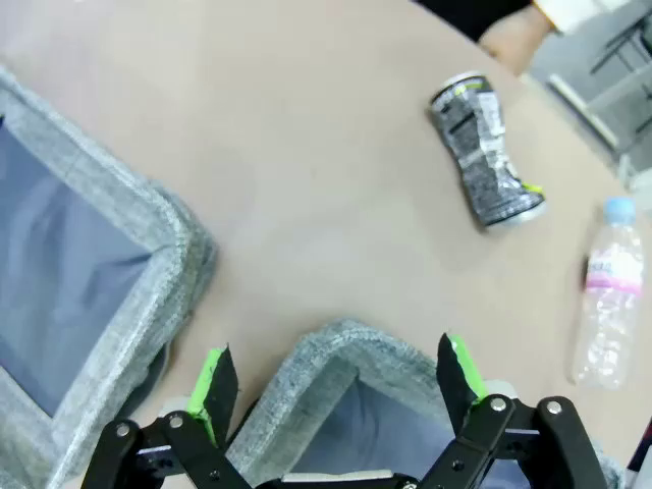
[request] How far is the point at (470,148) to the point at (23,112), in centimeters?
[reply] Estimated: 35.9 cm.
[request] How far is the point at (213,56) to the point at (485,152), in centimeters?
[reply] Estimated: 22.1 cm.
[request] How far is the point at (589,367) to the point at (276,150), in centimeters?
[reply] Estimated: 31.3 cm.
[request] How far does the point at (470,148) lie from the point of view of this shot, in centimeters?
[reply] The depth is 24.9 cm.
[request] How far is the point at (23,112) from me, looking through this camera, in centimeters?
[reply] Somewhere near 22.0 cm.
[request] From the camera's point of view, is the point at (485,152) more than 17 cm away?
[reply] yes
